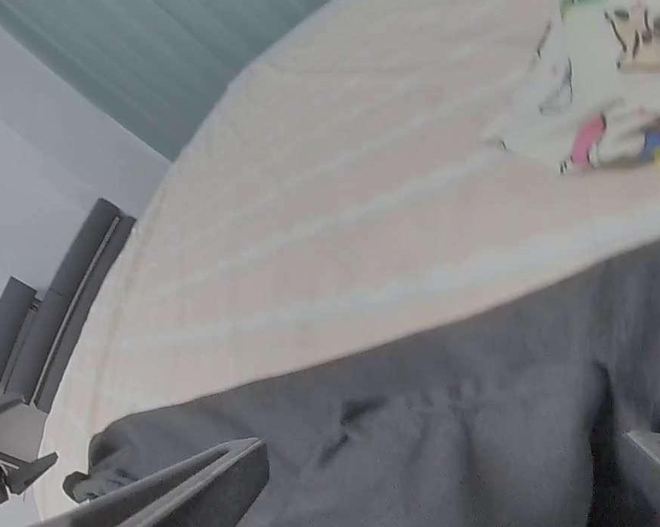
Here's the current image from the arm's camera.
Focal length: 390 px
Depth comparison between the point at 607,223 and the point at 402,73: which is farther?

the point at 402,73

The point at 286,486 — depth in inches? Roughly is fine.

approximately 8 inches

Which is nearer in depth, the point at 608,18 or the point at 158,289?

the point at 608,18

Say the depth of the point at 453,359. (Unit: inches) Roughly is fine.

approximately 6 inches

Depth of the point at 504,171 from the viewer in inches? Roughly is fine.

approximately 8 inches

